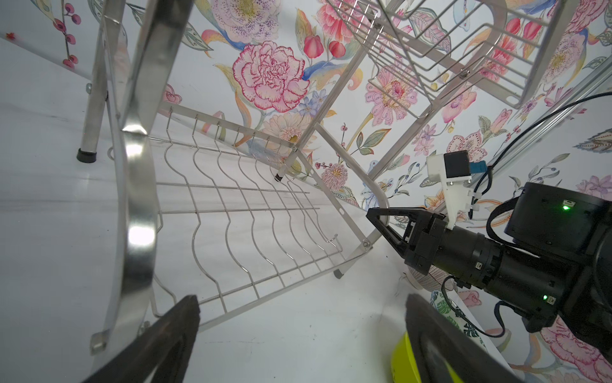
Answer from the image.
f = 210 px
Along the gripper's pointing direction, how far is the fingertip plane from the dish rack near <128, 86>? about 0.046 metres
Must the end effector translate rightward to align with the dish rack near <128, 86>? no
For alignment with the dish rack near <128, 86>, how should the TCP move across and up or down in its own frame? 0.078 metres to the left, 0.082 metres up
